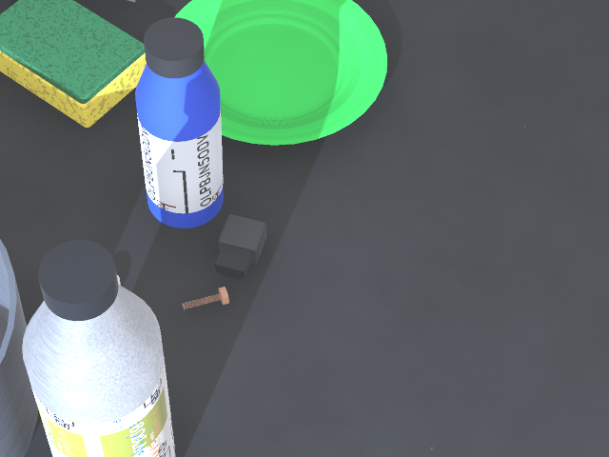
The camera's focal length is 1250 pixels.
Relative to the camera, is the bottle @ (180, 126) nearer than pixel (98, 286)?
No

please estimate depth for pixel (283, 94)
783 millimeters

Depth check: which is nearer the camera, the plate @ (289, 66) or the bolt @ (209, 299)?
The bolt

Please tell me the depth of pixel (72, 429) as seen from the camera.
542 millimeters

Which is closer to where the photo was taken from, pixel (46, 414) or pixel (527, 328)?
Pixel (46, 414)

